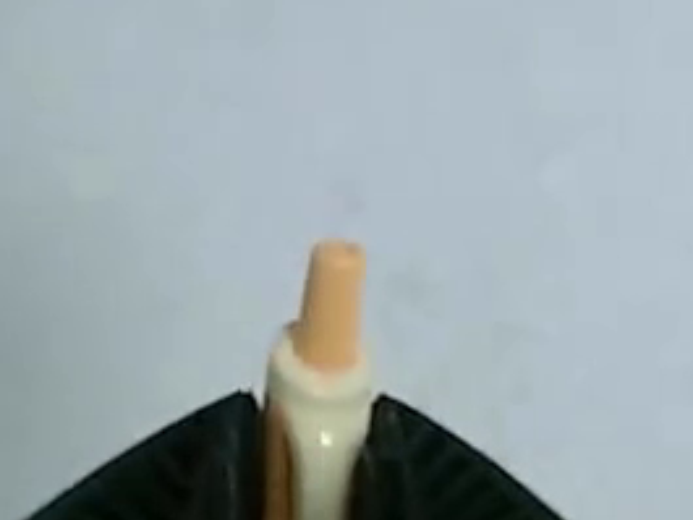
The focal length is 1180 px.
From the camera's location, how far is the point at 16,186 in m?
0.350

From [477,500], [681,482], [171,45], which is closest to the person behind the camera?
[477,500]

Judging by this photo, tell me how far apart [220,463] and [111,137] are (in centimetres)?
23.3

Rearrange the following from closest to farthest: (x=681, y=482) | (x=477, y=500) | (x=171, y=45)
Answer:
1. (x=477, y=500)
2. (x=681, y=482)
3. (x=171, y=45)

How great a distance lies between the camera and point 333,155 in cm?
33.1

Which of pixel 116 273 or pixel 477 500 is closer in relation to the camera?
pixel 477 500

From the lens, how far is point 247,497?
0.446 feet

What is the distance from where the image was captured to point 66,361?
33.3cm

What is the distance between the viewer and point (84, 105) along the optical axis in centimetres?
35.2

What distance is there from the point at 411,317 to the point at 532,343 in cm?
3.3

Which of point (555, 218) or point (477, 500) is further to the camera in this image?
point (555, 218)

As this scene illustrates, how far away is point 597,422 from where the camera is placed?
11.74 inches

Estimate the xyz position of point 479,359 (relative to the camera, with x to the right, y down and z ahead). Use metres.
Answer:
(0.035, 0.026, 0.308)

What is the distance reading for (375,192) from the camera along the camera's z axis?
12.83 inches

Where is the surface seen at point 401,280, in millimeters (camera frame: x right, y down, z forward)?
(15, 6, 318)

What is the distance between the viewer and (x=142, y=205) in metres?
0.340

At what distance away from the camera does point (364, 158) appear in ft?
1.080

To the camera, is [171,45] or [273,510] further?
[171,45]

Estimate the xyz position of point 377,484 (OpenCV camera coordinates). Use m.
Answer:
(0.003, 0.025, 0.131)

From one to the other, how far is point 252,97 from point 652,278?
0.406ft

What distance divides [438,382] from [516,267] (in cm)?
3.7

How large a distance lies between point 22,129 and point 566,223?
0.165 metres

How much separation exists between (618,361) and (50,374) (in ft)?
0.513
